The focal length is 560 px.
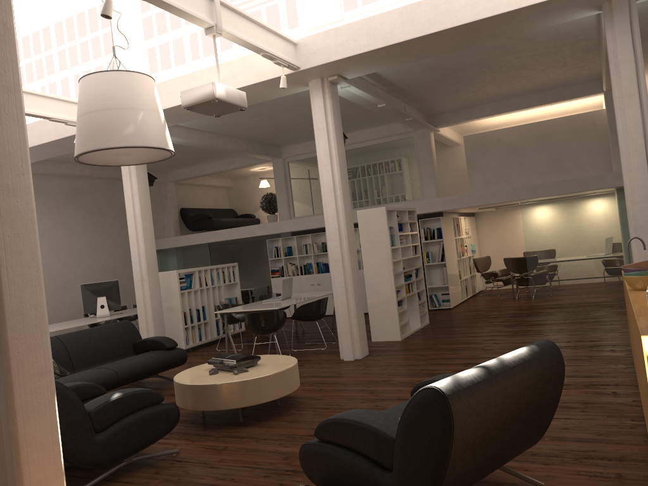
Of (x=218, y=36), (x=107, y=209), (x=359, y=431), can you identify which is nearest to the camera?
(x=359, y=431)

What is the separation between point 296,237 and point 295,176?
204 centimetres

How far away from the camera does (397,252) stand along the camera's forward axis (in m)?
11.8

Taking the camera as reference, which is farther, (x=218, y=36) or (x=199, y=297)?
(x=199, y=297)

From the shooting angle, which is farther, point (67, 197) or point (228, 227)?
point (228, 227)

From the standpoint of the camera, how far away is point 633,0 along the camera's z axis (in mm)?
7762

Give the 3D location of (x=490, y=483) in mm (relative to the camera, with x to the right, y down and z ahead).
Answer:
(1317, 1904, 4450)

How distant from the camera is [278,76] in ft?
31.1

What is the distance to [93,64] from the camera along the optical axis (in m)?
13.0

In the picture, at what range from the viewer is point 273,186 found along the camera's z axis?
22513mm

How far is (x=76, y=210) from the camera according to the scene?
54.9 ft

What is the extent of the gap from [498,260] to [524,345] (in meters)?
9.65

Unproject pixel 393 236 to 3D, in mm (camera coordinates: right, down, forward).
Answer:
(1452, -126, 11762)

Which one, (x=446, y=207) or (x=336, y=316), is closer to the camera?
(x=336, y=316)

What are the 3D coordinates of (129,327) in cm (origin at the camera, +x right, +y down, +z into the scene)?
(-350, 152, 1010)

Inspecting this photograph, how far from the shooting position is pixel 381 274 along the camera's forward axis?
11352 millimetres

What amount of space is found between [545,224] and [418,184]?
3688 mm

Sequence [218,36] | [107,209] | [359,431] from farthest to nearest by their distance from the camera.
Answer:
[107,209]
[218,36]
[359,431]

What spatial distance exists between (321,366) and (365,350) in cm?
91

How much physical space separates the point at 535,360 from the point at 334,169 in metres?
6.51

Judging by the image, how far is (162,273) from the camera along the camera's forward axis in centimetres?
1288

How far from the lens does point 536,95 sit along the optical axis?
14.3 metres

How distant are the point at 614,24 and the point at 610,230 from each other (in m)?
6.65
